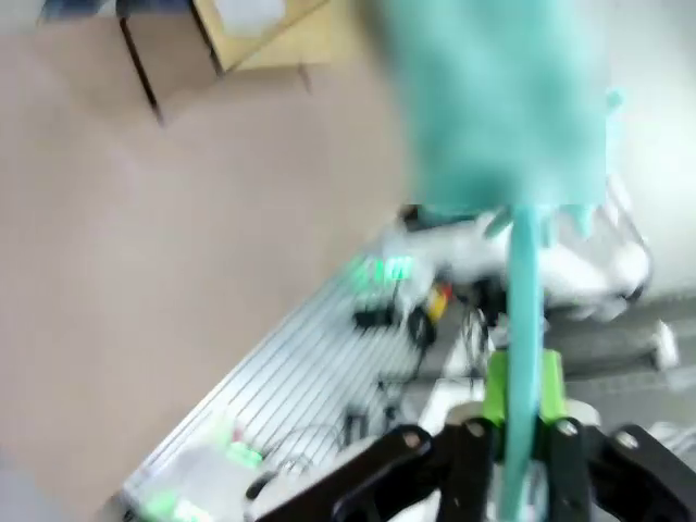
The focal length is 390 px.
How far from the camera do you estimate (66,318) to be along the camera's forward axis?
1.182 feet

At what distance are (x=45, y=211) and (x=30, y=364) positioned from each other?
17.1 centimetres

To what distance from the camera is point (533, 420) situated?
103 mm

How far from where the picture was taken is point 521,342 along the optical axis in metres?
0.110

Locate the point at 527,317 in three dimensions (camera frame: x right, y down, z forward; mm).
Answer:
(53, 11, 112)

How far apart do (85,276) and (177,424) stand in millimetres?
230

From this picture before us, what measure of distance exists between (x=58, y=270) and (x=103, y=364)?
0.125 meters

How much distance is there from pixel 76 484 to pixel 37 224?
29.1 centimetres

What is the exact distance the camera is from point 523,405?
10.5cm

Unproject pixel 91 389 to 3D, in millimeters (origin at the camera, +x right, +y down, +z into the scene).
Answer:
(-305, 126, 371)

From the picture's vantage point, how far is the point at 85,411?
35.4 centimetres

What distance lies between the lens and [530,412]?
4.09 inches

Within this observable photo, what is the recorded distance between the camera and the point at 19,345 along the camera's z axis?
0.296 m

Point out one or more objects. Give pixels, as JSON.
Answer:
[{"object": "teal fluffy duster", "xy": [489, 98]}]

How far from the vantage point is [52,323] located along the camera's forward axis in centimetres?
34.1
